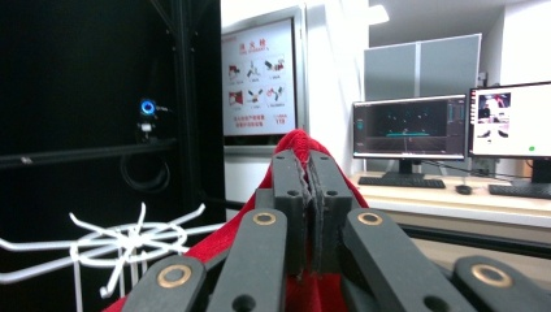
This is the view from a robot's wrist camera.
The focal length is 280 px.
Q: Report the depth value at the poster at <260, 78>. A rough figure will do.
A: The depth is 154 cm.
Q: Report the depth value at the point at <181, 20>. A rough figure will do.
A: The depth is 145 cm.
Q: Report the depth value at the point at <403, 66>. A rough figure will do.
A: The depth is 214 cm.
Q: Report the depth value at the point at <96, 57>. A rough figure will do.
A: The depth is 122 cm.
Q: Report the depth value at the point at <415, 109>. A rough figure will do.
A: The depth is 155 cm.
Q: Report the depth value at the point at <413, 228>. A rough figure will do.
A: The depth is 100 cm.
